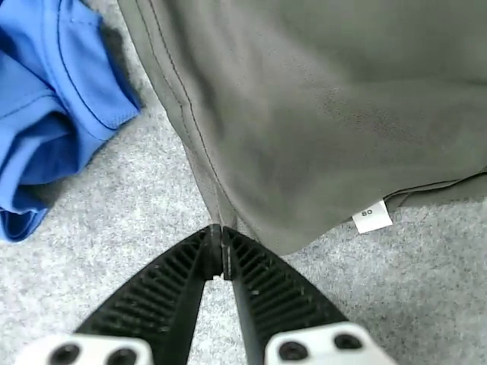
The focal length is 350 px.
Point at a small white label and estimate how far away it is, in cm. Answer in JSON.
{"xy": [368, 218], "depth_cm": 17.1}
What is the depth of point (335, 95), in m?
0.157
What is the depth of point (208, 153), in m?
0.156
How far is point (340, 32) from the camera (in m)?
0.152
